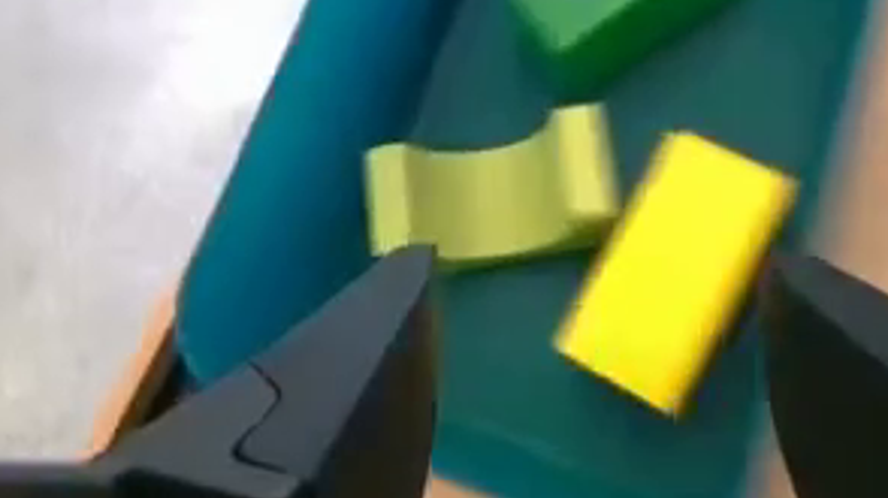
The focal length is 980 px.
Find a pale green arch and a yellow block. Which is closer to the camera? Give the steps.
Pale green arch: pixel (487, 194), depth ≈ 25.2 cm
Yellow block: pixel (672, 273), depth ≈ 21.9 cm
Depths: 21.9 < 25.2
Answer: yellow block
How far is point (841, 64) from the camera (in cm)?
25.0
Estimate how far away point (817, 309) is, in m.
0.090
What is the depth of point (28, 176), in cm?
139.0
